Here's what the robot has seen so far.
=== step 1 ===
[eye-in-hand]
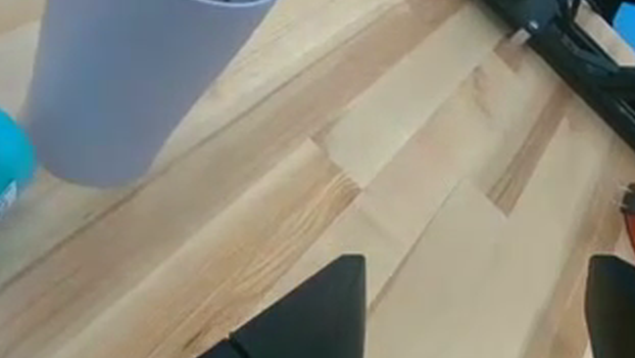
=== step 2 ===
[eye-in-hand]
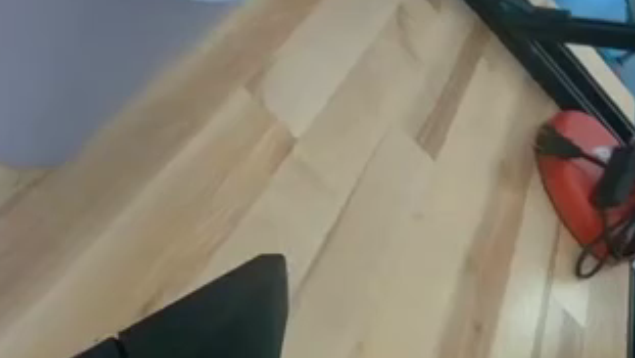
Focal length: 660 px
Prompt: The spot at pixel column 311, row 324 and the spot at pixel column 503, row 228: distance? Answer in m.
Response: 0.202 m

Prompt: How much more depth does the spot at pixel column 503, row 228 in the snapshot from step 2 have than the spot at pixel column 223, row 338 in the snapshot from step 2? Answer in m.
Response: 0.399 m

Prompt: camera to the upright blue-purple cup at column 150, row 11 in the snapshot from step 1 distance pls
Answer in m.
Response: 0.225 m

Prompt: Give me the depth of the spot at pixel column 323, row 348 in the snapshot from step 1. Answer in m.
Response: 0.075 m

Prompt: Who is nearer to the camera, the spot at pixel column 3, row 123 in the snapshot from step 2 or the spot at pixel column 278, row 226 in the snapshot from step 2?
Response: the spot at pixel column 3, row 123 in the snapshot from step 2

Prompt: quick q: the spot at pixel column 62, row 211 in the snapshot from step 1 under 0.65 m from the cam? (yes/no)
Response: yes

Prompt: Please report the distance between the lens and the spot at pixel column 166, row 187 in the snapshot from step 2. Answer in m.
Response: 0.326 m

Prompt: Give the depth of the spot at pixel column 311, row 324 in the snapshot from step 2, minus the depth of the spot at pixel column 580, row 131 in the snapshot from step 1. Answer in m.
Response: -0.221 m

